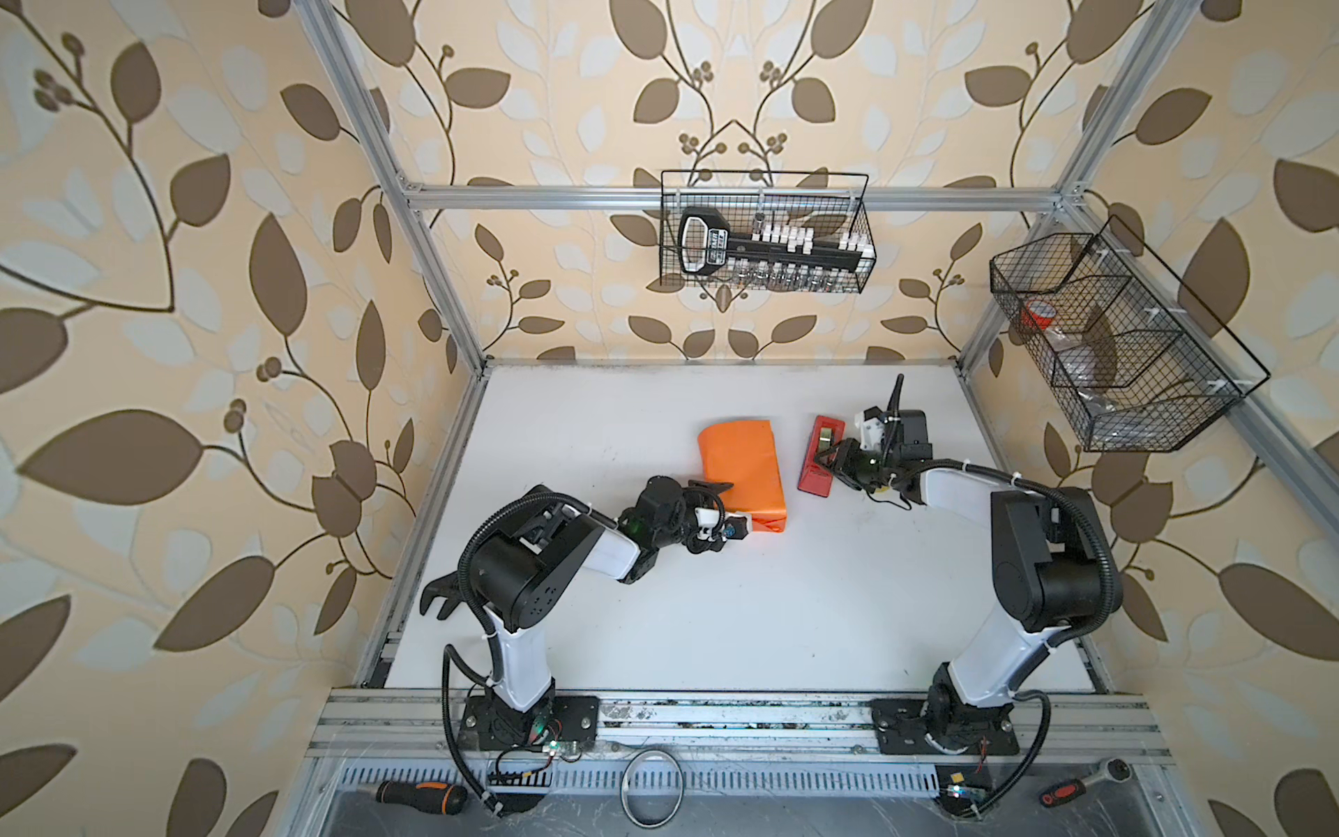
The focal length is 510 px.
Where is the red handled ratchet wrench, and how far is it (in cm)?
(1118, 769), 70.8 cm
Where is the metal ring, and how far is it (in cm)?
(625, 770), 67.8 cm
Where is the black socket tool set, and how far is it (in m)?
(707, 245), 0.858 m
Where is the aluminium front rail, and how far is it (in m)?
(347, 726), 0.768 m
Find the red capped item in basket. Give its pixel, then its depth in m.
(1036, 312), 0.893 m
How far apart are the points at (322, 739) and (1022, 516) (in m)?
0.98
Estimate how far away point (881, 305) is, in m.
1.13
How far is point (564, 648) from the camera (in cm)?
85.3
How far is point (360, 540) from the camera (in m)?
0.85
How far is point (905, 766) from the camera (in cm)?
72.6
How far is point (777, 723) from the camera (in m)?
0.76
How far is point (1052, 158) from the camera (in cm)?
88.9
